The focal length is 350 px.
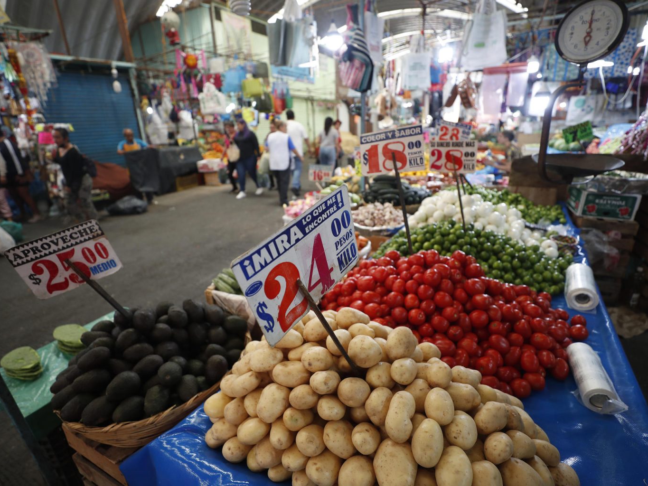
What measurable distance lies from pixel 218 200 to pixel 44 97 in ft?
14.8

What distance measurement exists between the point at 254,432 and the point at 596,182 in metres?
4.37

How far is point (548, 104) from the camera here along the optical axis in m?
2.21

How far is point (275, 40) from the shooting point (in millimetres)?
5803

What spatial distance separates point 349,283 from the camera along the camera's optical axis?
82.7 inches

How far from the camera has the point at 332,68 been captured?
22.1 meters

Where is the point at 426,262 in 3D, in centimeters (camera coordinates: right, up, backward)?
(59, -11, -205)

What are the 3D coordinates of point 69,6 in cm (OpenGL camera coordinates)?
(-897, 834, -1233)

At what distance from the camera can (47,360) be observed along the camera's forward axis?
2.25 meters

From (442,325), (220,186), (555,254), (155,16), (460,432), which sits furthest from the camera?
(155,16)

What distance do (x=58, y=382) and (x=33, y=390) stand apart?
523 mm

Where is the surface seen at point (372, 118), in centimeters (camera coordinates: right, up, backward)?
(174, 443, -1258)

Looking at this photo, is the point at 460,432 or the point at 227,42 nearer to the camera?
the point at 460,432

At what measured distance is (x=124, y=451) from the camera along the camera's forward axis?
5.23 feet

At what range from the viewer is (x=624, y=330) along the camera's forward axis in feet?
11.8

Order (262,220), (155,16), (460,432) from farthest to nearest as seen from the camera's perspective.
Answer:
1. (155,16)
2. (262,220)
3. (460,432)

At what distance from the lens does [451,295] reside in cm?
188

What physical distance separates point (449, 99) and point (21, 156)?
32.1ft

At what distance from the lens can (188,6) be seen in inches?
525

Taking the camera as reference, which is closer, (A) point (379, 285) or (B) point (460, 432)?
(B) point (460, 432)

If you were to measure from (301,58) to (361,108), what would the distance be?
164 centimetres

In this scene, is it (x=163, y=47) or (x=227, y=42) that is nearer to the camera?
(x=227, y=42)

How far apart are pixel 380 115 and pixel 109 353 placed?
996 cm
